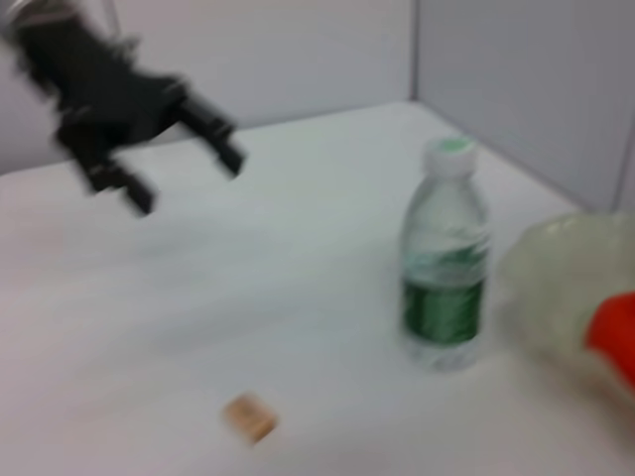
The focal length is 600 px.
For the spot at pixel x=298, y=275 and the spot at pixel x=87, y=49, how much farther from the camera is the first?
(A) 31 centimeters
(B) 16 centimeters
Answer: (B)
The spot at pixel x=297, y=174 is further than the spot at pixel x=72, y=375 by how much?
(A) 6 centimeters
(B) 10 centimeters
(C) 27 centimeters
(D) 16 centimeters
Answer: (C)
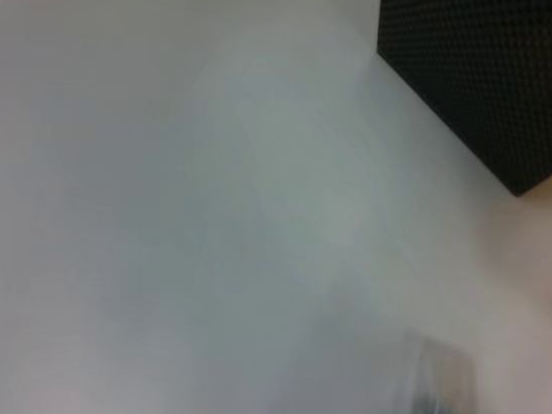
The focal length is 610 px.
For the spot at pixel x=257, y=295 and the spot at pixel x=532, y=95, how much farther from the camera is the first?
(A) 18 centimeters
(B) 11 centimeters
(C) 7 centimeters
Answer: (C)
